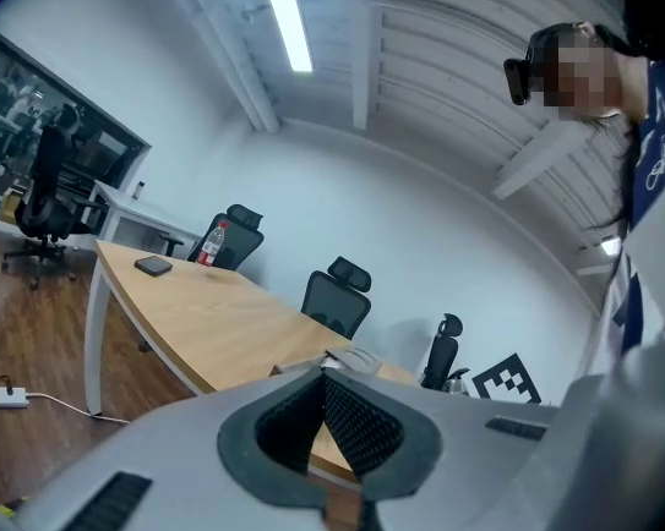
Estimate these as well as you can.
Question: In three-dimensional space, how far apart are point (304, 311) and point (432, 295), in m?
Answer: 1.294 meters.

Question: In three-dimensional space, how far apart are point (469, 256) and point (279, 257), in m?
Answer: 2.004 meters.

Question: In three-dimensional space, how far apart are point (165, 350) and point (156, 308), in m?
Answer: 0.109 meters.

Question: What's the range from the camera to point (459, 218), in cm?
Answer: 179.4 centimeters.

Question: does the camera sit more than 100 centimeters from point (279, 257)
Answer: Yes.

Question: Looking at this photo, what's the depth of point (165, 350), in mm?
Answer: 221 millimeters.

